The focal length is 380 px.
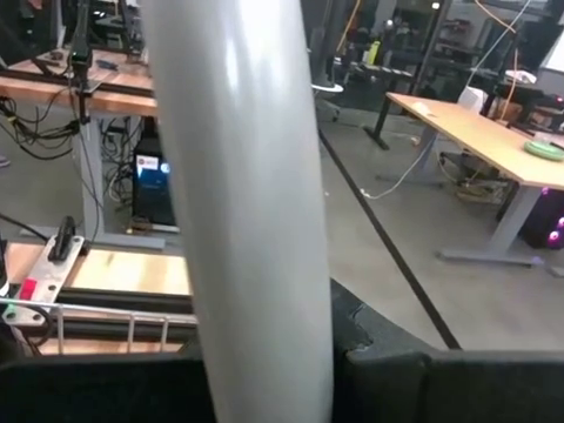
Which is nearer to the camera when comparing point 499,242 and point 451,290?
point 451,290

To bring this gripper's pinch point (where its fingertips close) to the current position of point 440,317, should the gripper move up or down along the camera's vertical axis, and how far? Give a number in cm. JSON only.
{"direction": "down", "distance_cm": 52.3}

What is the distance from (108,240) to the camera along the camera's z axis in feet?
6.178

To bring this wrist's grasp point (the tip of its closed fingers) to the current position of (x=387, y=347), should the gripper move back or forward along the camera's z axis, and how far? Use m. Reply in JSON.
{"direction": "back", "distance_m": 0.049}

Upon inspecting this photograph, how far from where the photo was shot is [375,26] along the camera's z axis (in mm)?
3890

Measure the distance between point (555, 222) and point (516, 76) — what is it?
134.0 cm

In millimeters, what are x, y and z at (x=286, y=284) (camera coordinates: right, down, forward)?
(0, 11, 56)

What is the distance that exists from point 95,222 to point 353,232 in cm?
158.0

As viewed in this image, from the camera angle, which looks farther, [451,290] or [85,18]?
[451,290]

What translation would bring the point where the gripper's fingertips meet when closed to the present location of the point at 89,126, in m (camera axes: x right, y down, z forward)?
(-0.828, -0.383, 1.474)

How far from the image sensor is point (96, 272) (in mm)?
587

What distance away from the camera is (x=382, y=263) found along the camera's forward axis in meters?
2.326

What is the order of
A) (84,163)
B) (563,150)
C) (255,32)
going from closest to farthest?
(255,32) < (84,163) < (563,150)

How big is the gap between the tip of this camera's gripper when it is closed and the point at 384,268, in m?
2.274

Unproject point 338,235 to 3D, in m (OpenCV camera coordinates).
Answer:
(0.365, 0.156, 2.520)

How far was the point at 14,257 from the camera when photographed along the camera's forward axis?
565 mm

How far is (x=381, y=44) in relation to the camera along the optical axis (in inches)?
155.85

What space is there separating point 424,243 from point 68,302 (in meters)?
2.458

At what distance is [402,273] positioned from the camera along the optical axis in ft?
7.483

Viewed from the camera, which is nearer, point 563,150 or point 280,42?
point 280,42

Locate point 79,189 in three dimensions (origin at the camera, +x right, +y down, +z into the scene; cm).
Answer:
(-126.9, -13.6, 231.1)

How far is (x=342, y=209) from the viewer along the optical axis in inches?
111.56

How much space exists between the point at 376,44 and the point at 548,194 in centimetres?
221.5

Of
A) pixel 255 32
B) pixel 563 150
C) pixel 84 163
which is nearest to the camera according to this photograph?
pixel 255 32

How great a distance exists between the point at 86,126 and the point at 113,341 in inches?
53.66

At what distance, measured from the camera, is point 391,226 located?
2.753 meters

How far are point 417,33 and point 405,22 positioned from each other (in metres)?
0.160
